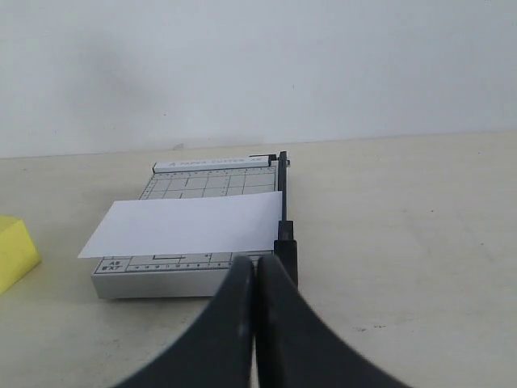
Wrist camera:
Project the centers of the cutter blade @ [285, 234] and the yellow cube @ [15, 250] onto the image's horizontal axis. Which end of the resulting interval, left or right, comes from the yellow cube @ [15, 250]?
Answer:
left
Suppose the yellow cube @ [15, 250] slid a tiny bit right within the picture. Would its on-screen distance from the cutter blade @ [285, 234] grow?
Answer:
no
